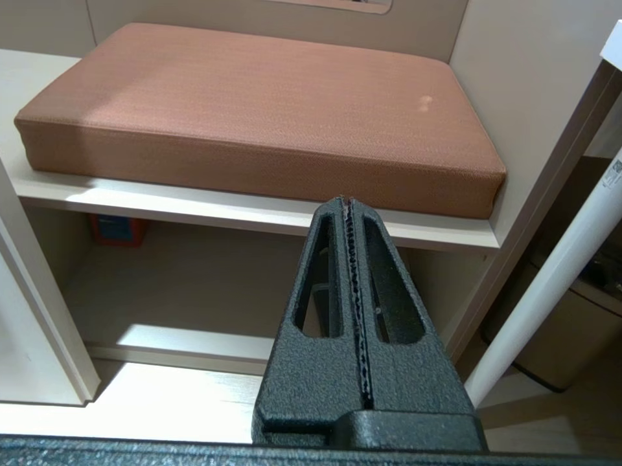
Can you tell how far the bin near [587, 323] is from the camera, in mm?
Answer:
~750mm
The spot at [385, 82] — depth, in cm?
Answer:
~74.5cm
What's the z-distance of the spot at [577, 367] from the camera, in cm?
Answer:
~82.0cm
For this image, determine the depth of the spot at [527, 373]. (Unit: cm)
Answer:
~90.8cm
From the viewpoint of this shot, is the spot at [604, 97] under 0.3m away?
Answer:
Nope
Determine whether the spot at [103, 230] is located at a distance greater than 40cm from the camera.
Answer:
Yep
